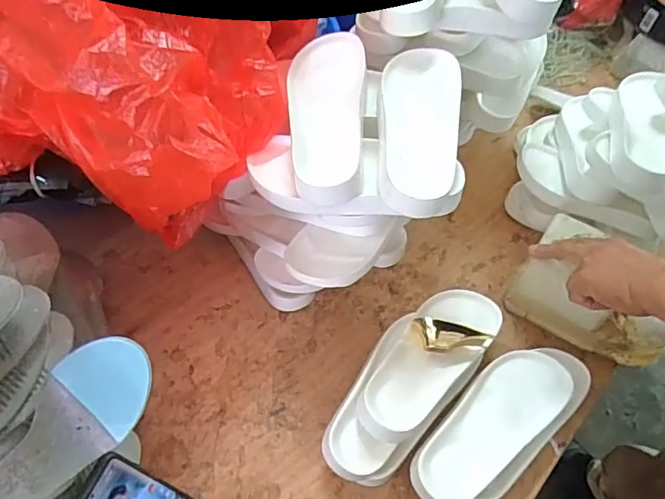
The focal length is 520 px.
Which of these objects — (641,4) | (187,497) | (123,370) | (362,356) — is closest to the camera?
(123,370)

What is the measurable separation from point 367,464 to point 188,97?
1.404 feet

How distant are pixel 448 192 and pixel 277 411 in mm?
348

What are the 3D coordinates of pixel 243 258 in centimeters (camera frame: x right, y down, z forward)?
(-13.1, 1.4, 77.1)

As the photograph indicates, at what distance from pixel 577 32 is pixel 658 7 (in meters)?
0.162

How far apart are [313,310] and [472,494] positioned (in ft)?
1.005

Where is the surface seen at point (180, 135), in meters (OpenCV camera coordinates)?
(-0.140, -0.105, 0.479)

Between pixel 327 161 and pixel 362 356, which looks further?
pixel 362 356

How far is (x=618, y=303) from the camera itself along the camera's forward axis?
1.788 feet

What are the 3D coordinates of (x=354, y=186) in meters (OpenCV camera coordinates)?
(0.023, -0.066, 0.551)

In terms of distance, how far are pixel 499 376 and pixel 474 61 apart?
1.387 feet

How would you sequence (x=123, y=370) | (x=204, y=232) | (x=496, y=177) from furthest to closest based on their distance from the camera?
1. (x=496, y=177)
2. (x=204, y=232)
3. (x=123, y=370)

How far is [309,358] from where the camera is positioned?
699 millimetres

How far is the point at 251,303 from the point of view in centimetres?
73.9

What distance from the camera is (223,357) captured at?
69.1cm

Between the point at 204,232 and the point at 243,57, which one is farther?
the point at 204,232

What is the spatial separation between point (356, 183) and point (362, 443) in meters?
0.291

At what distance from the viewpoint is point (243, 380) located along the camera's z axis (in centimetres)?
67.8

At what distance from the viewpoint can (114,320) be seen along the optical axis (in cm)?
71.1

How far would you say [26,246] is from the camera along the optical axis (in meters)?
0.552

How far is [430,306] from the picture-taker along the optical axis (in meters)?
0.674

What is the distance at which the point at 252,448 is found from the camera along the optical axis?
63.2cm
